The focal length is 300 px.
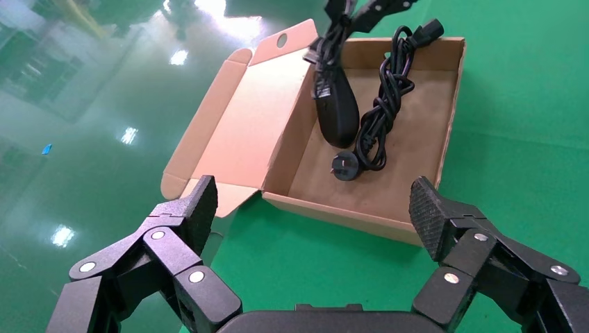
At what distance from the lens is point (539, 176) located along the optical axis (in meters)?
0.310

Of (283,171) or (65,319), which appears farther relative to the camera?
(283,171)

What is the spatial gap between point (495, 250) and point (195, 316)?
10.0cm

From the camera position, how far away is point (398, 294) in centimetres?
30.3

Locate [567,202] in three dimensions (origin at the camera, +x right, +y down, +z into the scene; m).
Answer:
(0.265, 0.032, 0.292)

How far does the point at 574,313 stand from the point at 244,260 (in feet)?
1.112

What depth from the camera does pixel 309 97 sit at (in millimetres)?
415

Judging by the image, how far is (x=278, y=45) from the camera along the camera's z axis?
21.26 inches

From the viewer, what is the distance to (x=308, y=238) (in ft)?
1.187

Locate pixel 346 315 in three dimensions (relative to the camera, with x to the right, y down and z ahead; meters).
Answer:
(0.012, 0.035, 0.072)

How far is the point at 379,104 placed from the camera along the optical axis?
34.8cm

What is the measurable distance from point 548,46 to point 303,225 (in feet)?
1.212

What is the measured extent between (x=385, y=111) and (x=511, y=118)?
14.5 cm

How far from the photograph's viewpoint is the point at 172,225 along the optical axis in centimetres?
11.2

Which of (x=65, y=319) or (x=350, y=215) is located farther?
(x=350, y=215)

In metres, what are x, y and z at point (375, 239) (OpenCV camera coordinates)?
(0.088, 0.077, 0.333)

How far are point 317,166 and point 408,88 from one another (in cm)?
14.6

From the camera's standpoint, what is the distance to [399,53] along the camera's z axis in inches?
14.03

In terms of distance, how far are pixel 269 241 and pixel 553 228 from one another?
0.297 meters

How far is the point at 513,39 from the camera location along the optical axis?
15.15 inches

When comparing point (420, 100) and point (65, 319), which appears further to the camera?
point (420, 100)
